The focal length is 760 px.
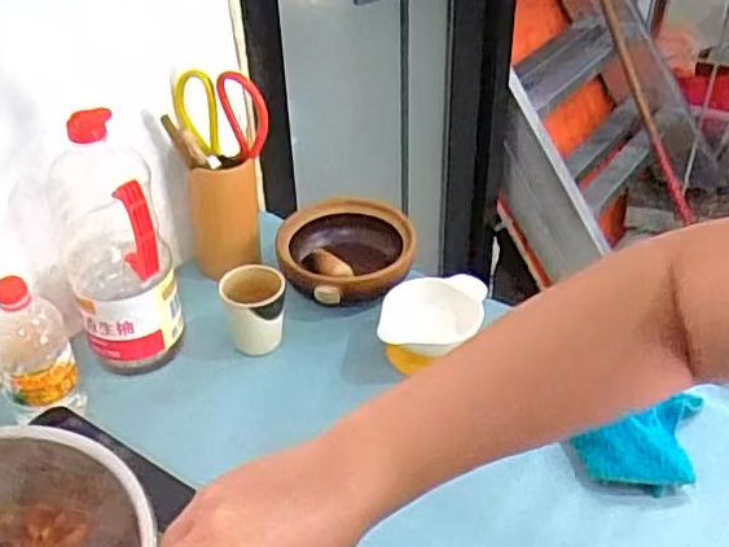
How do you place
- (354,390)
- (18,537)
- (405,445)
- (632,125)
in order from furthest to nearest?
(632,125) → (354,390) → (18,537) → (405,445)

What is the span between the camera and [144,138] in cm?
85.7

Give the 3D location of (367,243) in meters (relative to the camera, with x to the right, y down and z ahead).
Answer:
(0.003, -0.039, 0.972)

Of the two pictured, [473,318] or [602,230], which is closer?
[473,318]

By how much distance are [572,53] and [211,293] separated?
141.4cm

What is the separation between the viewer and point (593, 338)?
0.388m

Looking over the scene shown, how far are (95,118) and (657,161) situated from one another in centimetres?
166.1

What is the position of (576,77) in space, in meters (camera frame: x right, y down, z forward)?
(0.549, -0.507, 1.987)

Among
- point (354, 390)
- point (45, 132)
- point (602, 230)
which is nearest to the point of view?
point (45, 132)

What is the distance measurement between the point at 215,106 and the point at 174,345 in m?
0.275

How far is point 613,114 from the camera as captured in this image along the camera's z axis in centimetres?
212.8

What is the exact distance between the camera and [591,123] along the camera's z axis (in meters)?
2.060

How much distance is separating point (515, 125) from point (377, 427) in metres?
1.488

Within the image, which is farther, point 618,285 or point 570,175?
point 570,175

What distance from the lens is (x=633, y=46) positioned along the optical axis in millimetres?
2290

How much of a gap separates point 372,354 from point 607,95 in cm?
155.1

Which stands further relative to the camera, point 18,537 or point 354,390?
point 354,390

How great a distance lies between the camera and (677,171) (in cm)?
204.0

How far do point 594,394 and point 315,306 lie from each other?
0.540m

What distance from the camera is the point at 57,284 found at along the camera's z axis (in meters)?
0.815

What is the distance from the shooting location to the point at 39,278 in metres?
0.800

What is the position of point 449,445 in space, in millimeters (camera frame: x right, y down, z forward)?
(43, 87, 388)

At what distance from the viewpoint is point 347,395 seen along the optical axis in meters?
0.821
